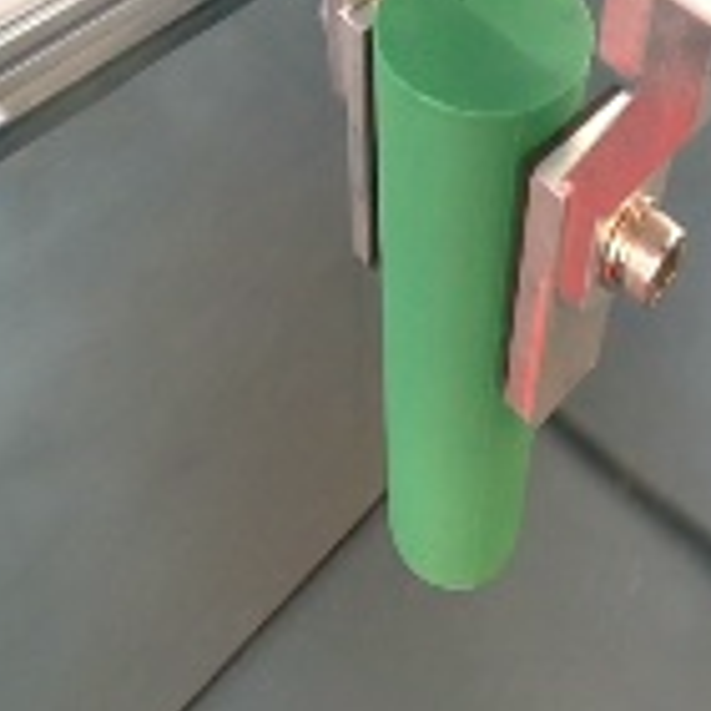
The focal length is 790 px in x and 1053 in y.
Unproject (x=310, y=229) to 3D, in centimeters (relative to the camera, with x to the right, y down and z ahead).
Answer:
(-2.4, -5.1, 44.3)

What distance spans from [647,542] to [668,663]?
57 mm

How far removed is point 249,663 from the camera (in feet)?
1.349

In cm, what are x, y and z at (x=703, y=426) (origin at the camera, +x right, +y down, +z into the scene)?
(19.1, 2.9, 41.9)

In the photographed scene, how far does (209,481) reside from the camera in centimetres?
40.6

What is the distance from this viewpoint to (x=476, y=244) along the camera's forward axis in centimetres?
13.5

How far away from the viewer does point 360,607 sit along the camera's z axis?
16.62 inches

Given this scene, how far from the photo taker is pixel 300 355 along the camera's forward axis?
434mm

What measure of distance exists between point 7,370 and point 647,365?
1.085ft

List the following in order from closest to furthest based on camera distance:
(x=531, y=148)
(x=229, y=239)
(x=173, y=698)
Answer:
1. (x=531, y=148)
2. (x=173, y=698)
3. (x=229, y=239)

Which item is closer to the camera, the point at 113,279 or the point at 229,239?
the point at 113,279

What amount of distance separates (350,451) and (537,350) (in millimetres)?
317

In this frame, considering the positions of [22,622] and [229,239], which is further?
[229,239]

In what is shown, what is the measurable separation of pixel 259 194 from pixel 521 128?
1.063ft

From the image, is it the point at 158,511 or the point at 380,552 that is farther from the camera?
the point at 380,552

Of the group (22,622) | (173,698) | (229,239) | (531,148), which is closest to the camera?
(531,148)

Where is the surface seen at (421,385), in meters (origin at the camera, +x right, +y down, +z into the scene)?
(0.013, 0.005, 0.157)

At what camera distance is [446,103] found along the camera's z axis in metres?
0.117

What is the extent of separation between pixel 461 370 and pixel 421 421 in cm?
1.6

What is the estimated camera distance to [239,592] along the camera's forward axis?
409 mm

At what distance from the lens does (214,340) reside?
41.4 cm

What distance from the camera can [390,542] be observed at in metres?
0.443

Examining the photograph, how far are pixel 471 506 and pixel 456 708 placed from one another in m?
0.242
